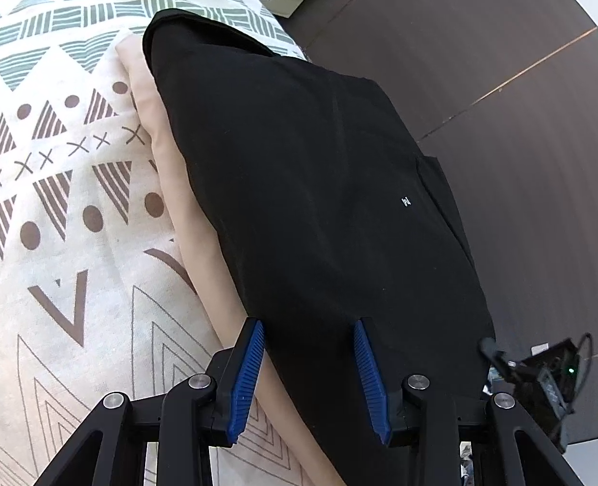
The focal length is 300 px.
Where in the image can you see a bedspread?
(16, 203)

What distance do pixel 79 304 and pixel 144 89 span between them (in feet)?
0.463

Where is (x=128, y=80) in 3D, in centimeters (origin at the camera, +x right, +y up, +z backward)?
(-13.3, 12.6, -17.5)

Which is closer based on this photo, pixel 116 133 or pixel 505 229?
pixel 116 133

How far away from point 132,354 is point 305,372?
8.4 cm

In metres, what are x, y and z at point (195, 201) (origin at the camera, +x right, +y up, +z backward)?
(-0.054, 0.022, -0.146)

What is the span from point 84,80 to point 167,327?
7.78 inches

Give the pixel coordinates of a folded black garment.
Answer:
(314, 184)

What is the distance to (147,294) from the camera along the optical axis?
0.136 metres

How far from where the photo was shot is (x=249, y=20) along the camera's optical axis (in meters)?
0.302

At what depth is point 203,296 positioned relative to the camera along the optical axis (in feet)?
0.465

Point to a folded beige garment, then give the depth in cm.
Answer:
[189, 222], 14.4 cm

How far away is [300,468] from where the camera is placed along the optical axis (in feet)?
0.509

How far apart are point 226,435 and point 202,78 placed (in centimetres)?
16.7

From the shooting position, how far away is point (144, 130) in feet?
0.556

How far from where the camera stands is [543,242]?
0.803 metres

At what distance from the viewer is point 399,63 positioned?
0.941 metres

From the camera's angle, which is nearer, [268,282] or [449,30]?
[268,282]

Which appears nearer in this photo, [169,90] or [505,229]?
[169,90]

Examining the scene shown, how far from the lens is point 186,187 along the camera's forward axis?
14.7 centimetres
